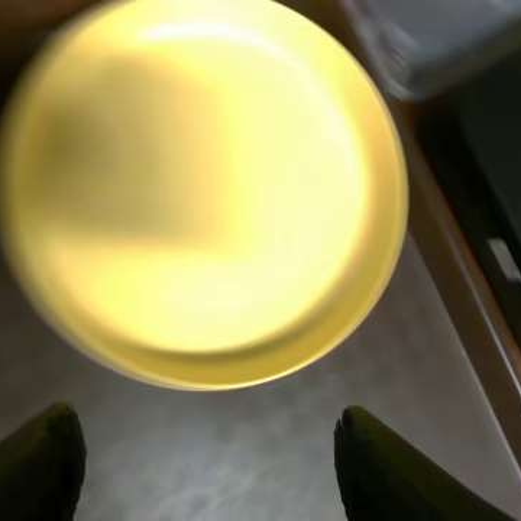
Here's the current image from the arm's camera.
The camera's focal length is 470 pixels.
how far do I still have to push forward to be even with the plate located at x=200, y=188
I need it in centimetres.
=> roughly 15.2 centimetres
